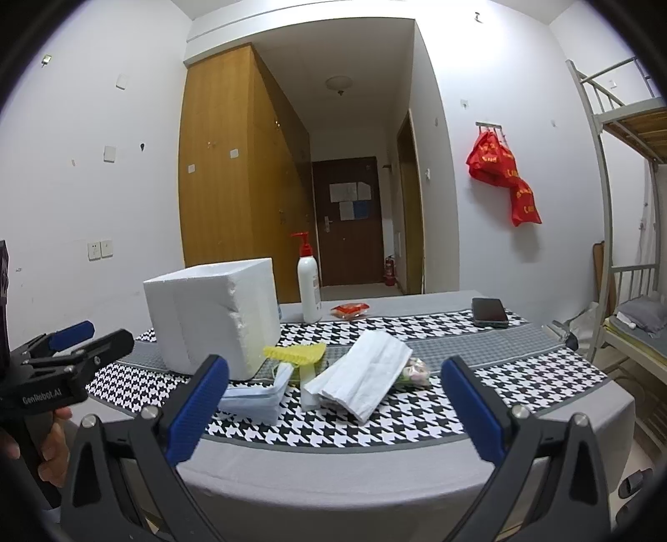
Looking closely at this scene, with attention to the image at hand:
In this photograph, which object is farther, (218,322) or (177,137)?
(177,137)

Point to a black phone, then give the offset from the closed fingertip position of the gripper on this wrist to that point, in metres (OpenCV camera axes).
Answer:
[489,312], offset (0.337, 0.025, 0.352)

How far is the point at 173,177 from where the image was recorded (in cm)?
146.1

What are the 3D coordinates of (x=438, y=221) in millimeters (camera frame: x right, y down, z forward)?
(757, -451, 1701)

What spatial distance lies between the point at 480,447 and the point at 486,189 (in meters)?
1.605

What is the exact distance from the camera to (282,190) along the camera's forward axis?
2244 millimetres

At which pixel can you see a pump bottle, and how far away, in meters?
(309,287), 0.550 meters

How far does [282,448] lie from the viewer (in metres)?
0.216

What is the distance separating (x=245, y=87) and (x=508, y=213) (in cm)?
196.4

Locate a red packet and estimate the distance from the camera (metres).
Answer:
(350, 309), 0.570 metres

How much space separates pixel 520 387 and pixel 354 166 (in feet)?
13.308

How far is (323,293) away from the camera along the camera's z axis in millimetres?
3808

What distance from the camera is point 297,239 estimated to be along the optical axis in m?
2.771

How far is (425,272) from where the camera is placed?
7.274 feet

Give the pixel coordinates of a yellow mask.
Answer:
(296, 354)

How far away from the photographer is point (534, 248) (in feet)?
4.255

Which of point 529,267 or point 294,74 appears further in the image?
point 294,74

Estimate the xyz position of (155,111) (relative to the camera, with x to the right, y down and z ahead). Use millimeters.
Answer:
(-1215, -1170, 1110)

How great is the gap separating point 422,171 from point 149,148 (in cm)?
208.7

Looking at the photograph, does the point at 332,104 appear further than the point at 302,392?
Yes

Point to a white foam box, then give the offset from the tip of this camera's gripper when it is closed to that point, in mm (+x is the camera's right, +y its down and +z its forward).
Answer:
[212,314], offset (-168, 5, 193)

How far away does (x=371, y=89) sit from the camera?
2.296m
